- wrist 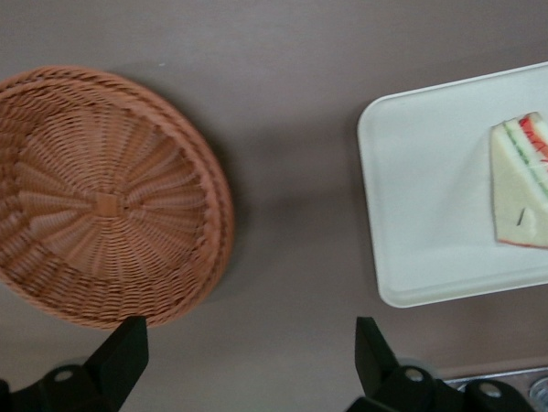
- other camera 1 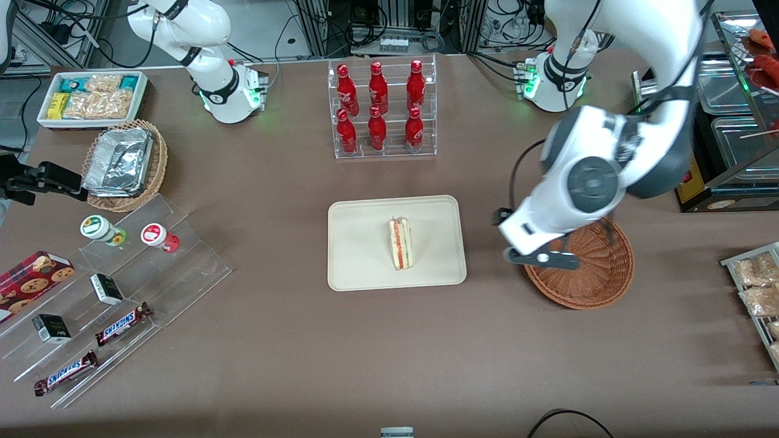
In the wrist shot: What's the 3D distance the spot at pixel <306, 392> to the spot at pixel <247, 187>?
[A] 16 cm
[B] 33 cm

B

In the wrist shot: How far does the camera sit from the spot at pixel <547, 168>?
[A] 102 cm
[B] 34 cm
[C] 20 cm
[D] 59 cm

B

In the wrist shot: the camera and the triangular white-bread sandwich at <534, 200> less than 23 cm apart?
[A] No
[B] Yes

A

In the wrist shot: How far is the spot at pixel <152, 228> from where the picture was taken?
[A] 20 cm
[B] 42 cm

B

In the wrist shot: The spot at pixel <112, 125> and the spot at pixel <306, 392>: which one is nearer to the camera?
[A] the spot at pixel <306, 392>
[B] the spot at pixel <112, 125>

B

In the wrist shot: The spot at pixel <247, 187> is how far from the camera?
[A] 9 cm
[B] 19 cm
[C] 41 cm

C

